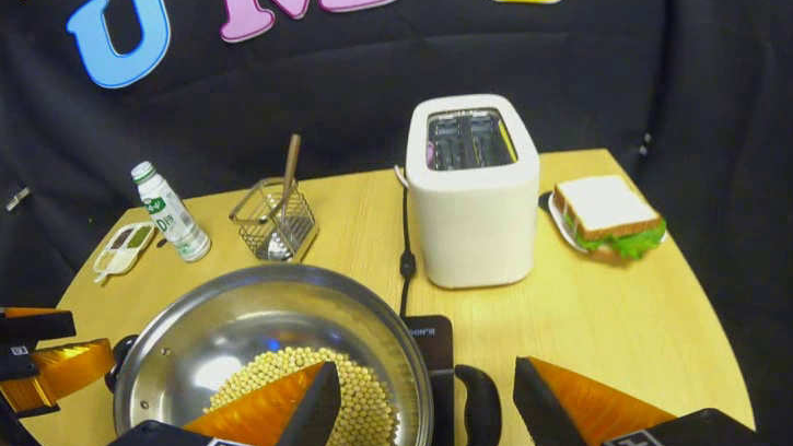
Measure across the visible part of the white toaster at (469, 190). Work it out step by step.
True size ≈ 11.3 cm
Opposite edges: (411, 195), (538, 185)
Size in the image = √((538 − 411)² + (195 − 185)²) = 127 px
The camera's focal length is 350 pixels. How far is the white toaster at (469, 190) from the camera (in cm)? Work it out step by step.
Distance = focal length × true size ÷ size in the image = 350 × 11.3 ÷ 127 = 31.1 cm
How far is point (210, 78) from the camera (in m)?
0.604
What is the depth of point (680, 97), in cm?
60.2
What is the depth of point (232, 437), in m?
0.075
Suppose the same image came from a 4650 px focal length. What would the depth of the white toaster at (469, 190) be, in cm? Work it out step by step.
Distance = focal length × true size ÷ size in the image = 4650 × 11.3 ÷ 127 = 413.7 cm
